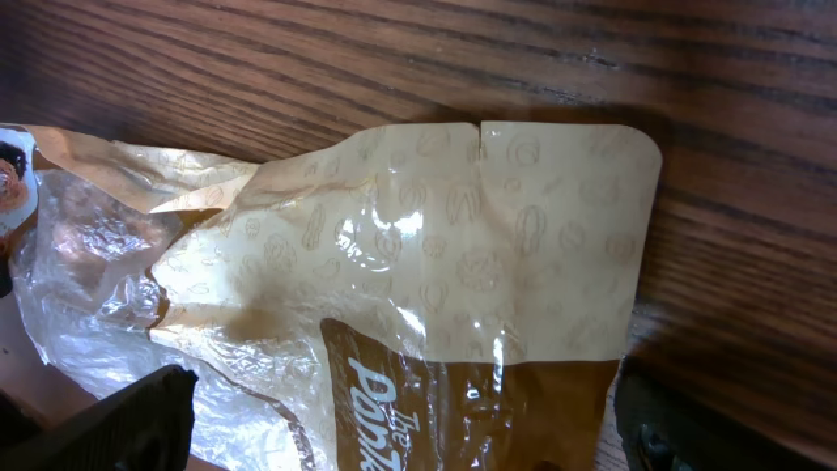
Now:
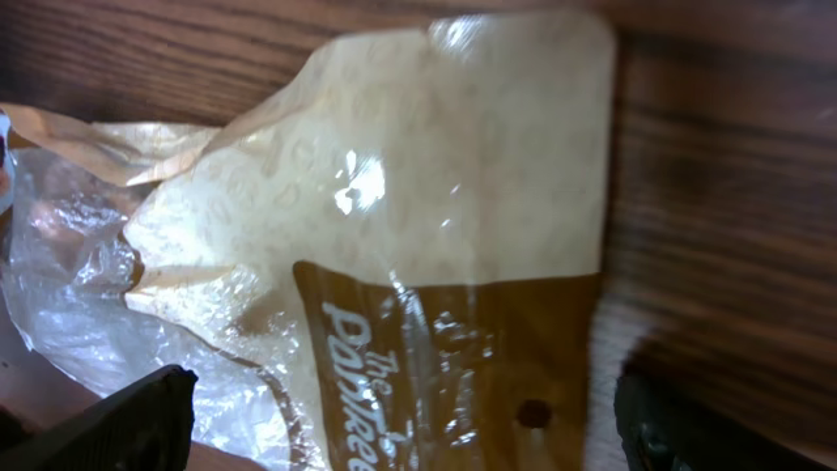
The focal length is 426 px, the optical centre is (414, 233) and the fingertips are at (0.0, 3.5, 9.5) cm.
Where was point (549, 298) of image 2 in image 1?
[572, 377]
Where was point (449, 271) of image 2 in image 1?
[479, 351]
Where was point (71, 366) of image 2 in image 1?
[87, 382]
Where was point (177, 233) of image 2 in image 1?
[205, 276]
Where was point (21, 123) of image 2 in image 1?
[46, 145]
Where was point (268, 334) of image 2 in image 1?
[290, 375]
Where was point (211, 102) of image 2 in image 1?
[235, 132]
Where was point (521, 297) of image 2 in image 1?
[545, 375]
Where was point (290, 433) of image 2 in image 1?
[303, 463]
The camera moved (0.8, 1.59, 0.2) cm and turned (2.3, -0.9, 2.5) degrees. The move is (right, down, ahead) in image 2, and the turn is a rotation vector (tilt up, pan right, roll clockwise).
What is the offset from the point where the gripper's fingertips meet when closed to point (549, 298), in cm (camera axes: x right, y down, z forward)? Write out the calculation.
Match in image 1: (572, 377)
Lens distortion: small
With the camera's turn undone = (572, 377) rotated by (-2.3, 0.9, -2.5) degrees = (589, 390)
Disparity in y = 390 - 298 = 92 px
Pixels from centre = 390 - 233 = 157 px
Depth = (focal length · move down - pixels from centre · move ahead) / disparity = (426 · 1.59 - 157 · 0.2) / 92 = (677.34 - 31.4) / 92 = 645.94 / 92 = 7.0 cm
Right of the camera = (x - centre x) · depth / focal length = (549 - 414) · 7.0 / 426 = 2.2 cm
Down from the camera = (y - centre y) · depth / focal length = (298 - 233) · 7.0 / 426 = 1.1 cm
From the fingertips = (right, down, depth) - fingertips = (2.2, 1.1, 7.0) - (0.0, 3.5, 9.5) = (2.2, -2.4, -2.5) cm
Is that point where the fingertips would close? no
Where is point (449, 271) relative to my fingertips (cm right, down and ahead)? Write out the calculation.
Match in image 1: (479, 351)
Lens distortion: small
With the camera's turn undone = (479, 351) rotated by (-2.3, 0.9, -2.5) degrees = (492, 367)
Disparity in y = 367 - 271 = 96 px
Pixels from centre = 367 - 233 = 134 px
Depth = (focal length · move down - pixels from centre · move ahead) / disparity = (426 · 1.59 - 134 · 0.2) / 96 = (677.34 - 26.8) / 96 = 650.54 / 96 = 6.8 cm
Right of the camera = (x - centre x) · depth / focal length = (449 - 414) · 6.8 / 426 = 0.6 cm
Down from the camera = (y - centre y) · depth / focal length = (271 - 233) · 6.8 / 426 = 0.6 cm
From the fingertips = (right, down, depth) - fingertips = (0.6, 0.6, 6.8) - (0.0, 3.5, 9.5) = (0.6, -2.9, -2.7) cm
Is that point where the fingertips would close? no
